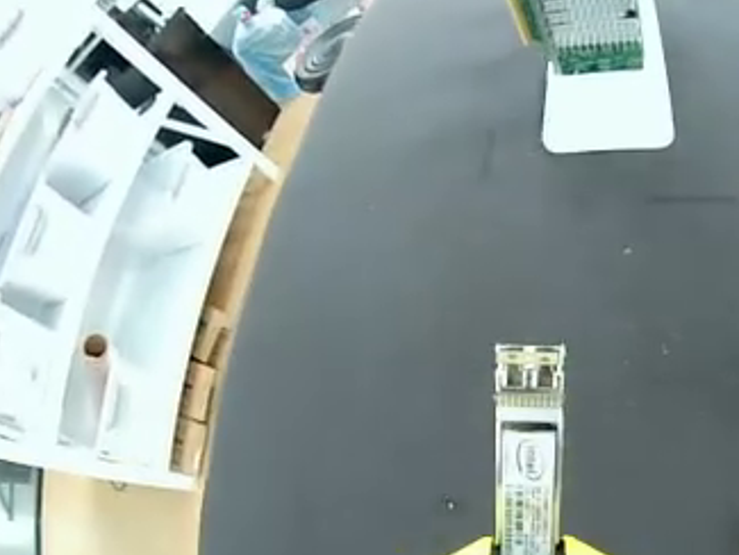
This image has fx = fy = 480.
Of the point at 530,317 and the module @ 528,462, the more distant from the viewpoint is the point at 530,317.
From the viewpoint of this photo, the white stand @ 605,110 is 26.3 cm away.
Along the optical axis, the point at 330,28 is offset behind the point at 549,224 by 115.3 cm.
